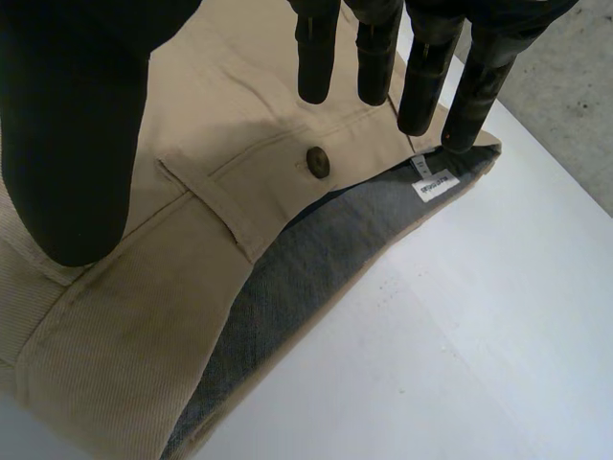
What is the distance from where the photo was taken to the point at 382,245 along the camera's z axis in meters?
0.222

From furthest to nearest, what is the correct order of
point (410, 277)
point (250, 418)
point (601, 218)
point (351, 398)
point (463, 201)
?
point (601, 218)
point (463, 201)
point (410, 277)
point (351, 398)
point (250, 418)

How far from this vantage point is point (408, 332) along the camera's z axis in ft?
0.646

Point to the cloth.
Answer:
(192,249)

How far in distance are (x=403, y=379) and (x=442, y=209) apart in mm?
154

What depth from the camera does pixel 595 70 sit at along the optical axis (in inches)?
21.81

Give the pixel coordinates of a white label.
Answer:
(433, 185)

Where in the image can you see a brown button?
[316,161]

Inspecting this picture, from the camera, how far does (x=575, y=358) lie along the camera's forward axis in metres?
0.275

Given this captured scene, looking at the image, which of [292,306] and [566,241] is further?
[566,241]

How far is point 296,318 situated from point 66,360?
0.087 meters

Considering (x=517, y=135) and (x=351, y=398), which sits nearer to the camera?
(x=351, y=398)

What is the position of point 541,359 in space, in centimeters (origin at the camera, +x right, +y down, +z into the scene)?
(15.9, 8.9, 24.9)

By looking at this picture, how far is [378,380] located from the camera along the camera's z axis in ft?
0.558

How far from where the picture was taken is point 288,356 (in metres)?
0.155

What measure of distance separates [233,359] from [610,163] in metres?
0.671

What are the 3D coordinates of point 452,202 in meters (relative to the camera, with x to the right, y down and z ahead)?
(0.122, -0.020, 0.308)

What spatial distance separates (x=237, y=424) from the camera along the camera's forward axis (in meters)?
0.130

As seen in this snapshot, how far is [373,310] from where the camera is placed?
0.193 metres

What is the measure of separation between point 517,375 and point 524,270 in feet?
0.365
